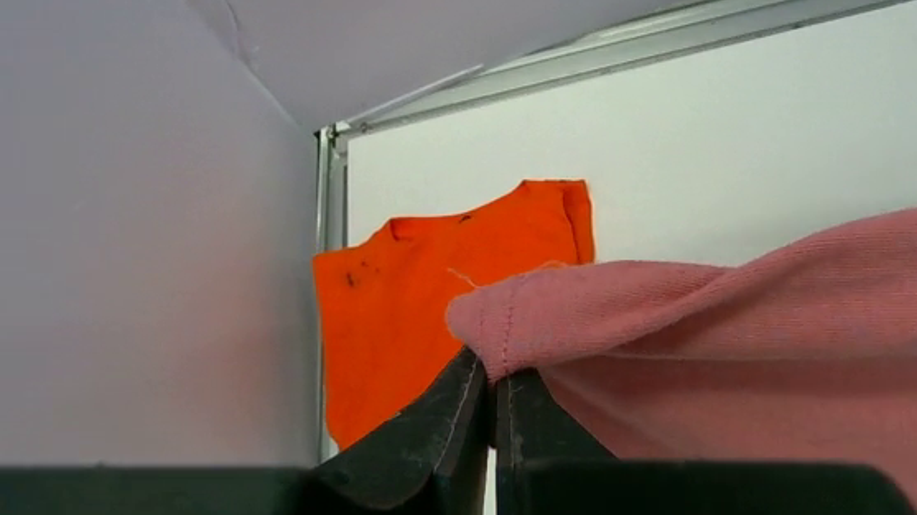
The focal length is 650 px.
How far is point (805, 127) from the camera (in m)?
0.569
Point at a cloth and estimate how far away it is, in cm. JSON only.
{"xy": [386, 290], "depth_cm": 59.6}
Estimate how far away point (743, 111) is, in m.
0.591
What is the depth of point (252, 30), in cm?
60.5
